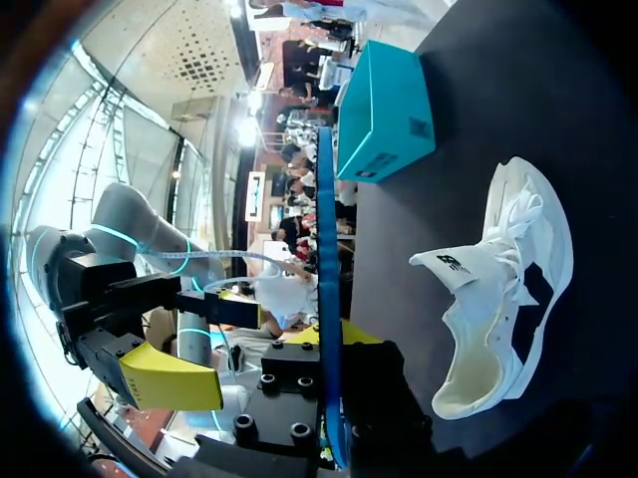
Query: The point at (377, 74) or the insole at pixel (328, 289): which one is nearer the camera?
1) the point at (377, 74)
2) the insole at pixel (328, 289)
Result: 2
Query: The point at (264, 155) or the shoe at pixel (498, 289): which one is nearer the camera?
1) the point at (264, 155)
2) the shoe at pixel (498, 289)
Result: 2
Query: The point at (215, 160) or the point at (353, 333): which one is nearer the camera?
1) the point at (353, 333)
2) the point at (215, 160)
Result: 1
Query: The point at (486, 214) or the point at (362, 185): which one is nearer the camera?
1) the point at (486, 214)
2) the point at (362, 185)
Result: 1
